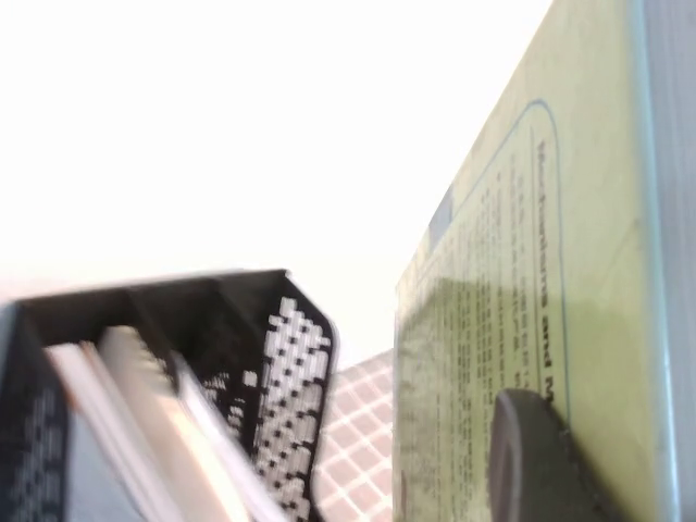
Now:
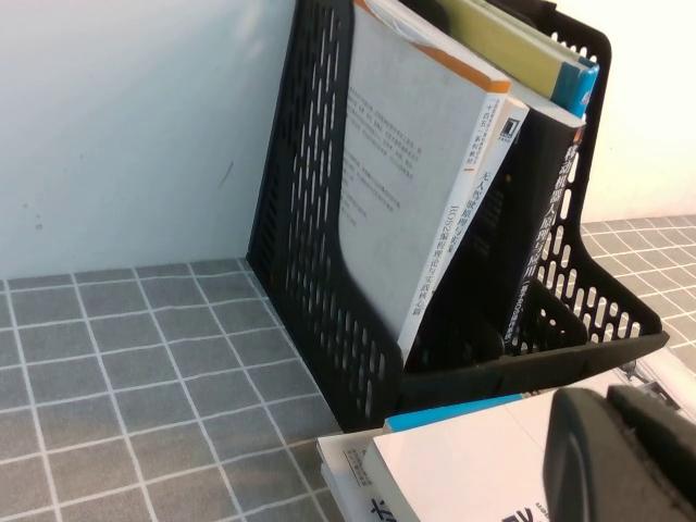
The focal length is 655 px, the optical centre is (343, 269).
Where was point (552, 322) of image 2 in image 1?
out of view
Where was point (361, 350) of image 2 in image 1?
out of view
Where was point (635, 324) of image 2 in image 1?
out of view
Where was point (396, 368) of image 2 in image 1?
out of view
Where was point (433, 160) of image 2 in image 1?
out of view
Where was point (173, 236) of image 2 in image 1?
out of view
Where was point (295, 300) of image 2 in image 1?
out of view
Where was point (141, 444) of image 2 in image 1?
out of view
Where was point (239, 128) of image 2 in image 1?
out of view
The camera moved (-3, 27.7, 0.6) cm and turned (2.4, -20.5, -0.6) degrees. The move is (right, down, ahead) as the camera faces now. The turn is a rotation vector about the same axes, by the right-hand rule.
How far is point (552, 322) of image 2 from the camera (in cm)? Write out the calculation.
Same point in image 1: out of view, so can't triangulate
Estimated depth ≈ 52.9 cm
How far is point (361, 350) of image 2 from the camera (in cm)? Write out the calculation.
Same point in image 1: out of view, so can't triangulate
Estimated depth ≈ 45.7 cm
